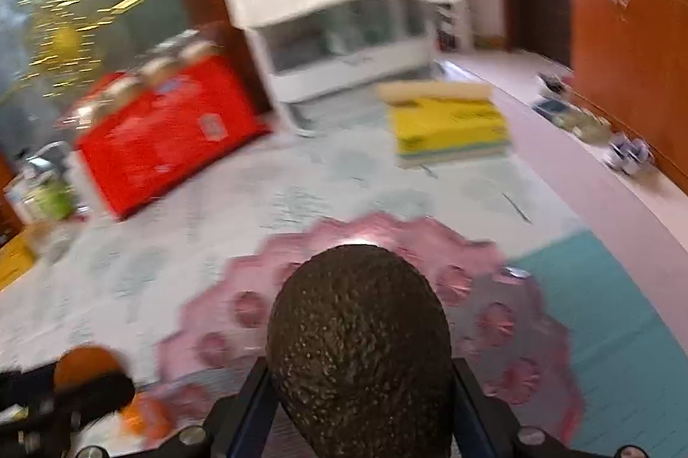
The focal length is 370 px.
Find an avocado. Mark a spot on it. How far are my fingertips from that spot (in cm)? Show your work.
Where the fingertips would meet: pixel (363, 369), depth ≈ 12.9 cm
Avocado: pixel (357, 333), depth ≈ 9.0 cm
Ahead = object depth - fingertip depth = 9.0 - 12.9 = -3.9 cm
Right of the fingertips ≈ -0.2 cm
Down from the fingertips ≈ -2.0 cm
Straight-line distance = √(ahead² + right² + down²) = √((-3.9)² + (-0.2)² + (-2.0)²) = 4.4 cm
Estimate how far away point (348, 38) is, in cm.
42.6
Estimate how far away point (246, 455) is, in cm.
7.7
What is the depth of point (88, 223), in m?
0.550
